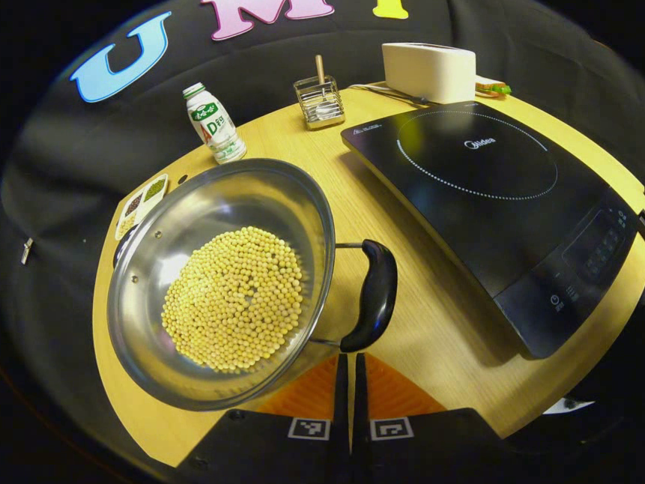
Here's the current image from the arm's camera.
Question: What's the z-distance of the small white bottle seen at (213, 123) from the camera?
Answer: 35.0 cm

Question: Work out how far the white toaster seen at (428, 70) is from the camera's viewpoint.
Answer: 31.9 cm

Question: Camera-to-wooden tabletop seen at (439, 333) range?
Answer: 16.6 cm

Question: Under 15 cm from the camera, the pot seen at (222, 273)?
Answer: No

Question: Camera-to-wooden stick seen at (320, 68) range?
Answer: 37.9 cm

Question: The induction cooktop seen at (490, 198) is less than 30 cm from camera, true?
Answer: Yes

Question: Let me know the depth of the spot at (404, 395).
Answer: 8.0 cm

